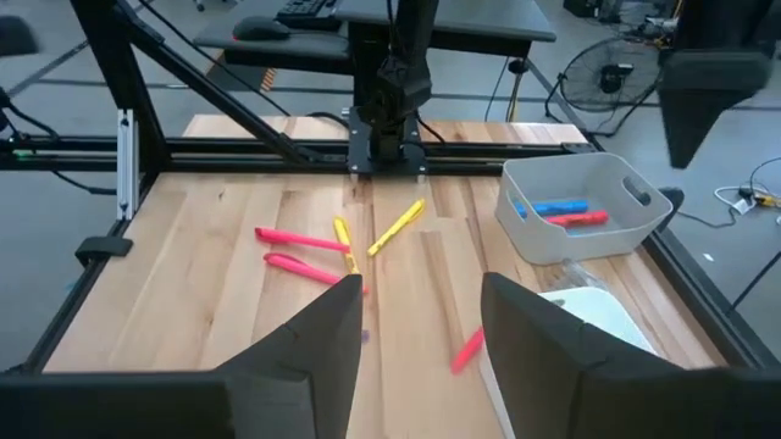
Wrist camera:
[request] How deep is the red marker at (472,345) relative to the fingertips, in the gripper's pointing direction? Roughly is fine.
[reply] 0.26 meters.
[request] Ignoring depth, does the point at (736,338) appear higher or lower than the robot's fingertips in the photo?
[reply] Lower.
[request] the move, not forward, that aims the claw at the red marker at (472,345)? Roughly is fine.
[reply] Right: 0.08 meters, then down: 0.22 meters.
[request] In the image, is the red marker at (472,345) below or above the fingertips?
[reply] Below.
